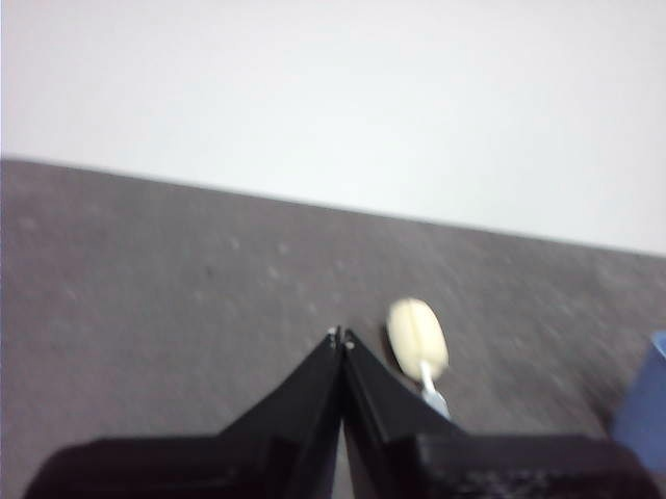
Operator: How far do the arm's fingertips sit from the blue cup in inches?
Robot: Close to 16.2 inches.
